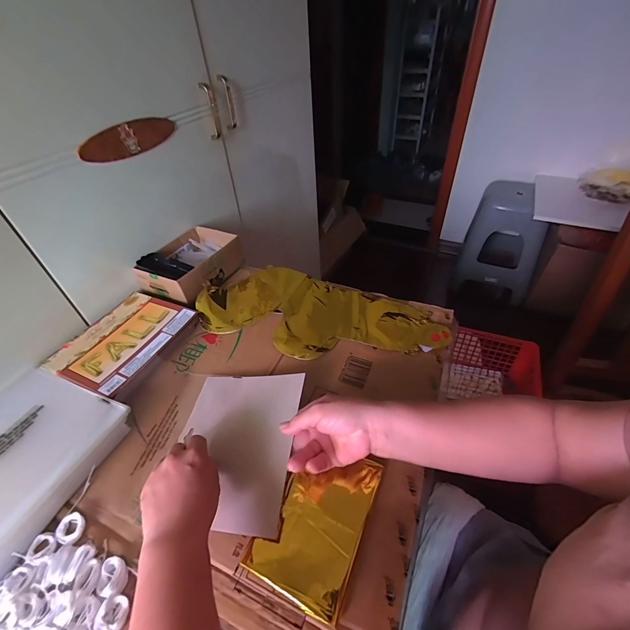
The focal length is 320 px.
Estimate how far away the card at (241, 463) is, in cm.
41.0
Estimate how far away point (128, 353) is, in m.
0.527
